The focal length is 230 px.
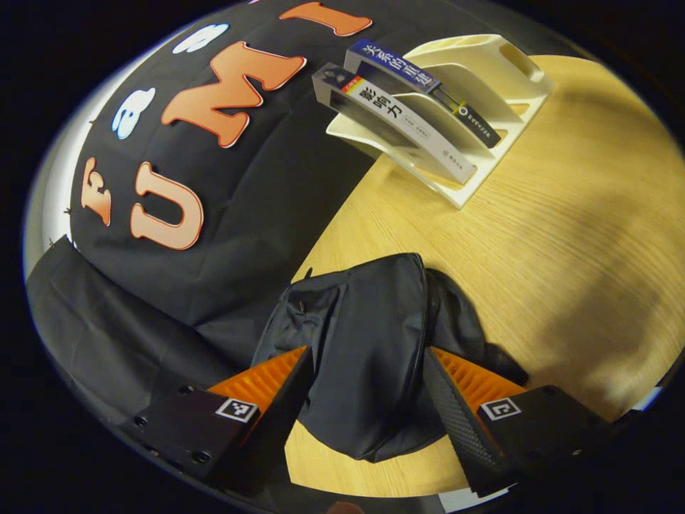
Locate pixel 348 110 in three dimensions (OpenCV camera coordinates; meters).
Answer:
(0.003, -0.244, 0.271)

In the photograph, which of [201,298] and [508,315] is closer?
[508,315]

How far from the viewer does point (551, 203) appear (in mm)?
143

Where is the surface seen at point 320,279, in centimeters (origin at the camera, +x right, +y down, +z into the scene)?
(-4.3, 4.9, 43.4)

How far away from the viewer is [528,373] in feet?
0.35

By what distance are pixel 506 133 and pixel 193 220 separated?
853mm

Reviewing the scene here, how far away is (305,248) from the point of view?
0.82 metres

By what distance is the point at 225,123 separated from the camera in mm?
478

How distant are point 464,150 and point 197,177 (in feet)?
2.30

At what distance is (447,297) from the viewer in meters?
0.18

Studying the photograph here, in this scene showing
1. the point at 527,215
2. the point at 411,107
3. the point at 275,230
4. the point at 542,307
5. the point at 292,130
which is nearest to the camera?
the point at 542,307

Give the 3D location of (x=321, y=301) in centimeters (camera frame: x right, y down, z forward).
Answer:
(-3.6, 8.4, 37.1)

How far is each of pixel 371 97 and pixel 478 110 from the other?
183 mm

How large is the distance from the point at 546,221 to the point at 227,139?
0.72m

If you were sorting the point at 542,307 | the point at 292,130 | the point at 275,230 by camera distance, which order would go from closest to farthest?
the point at 542,307
the point at 292,130
the point at 275,230

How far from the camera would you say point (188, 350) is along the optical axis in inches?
28.73

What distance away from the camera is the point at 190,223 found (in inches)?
25.49

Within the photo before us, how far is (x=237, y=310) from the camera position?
92.5 cm

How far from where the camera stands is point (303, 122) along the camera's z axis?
1.787 ft

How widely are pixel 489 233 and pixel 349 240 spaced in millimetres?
366

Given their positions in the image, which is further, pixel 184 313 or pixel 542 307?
pixel 184 313

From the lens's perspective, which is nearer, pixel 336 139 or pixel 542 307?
pixel 542 307

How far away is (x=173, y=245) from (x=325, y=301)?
0.69m
